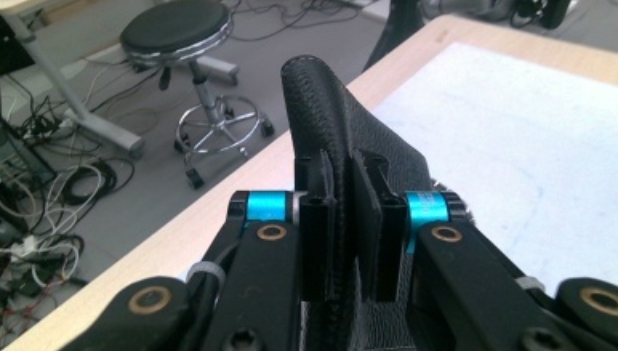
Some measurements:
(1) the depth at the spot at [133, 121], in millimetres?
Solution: 1554 millimetres.
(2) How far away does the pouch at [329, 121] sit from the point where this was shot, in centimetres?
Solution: 10.8 centimetres.
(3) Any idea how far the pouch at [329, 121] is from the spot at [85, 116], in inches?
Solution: 67.4 inches.
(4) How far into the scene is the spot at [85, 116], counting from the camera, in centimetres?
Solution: 149.5 centimetres.
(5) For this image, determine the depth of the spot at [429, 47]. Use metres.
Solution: 0.531 metres.
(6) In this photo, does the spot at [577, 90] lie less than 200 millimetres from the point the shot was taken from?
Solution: No.
